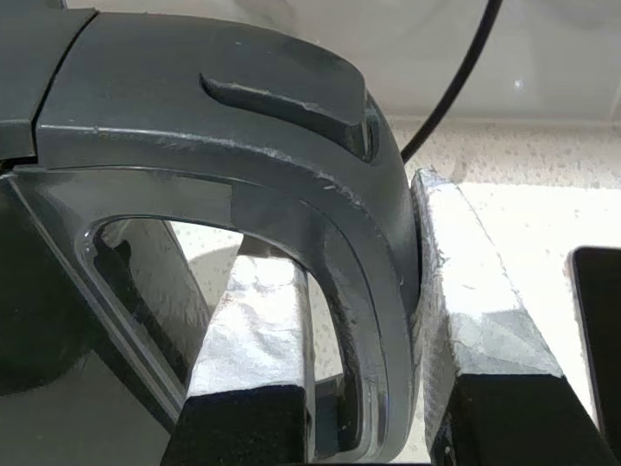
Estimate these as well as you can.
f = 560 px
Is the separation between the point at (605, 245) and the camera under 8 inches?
no
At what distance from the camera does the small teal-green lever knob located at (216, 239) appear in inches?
I'd need a view that shows the small teal-green lever knob, and this one doesn't.
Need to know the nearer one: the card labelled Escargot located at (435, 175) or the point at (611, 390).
I don't see the card labelled Escargot anywhere in the frame.
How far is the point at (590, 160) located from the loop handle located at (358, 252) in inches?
12.8 inches
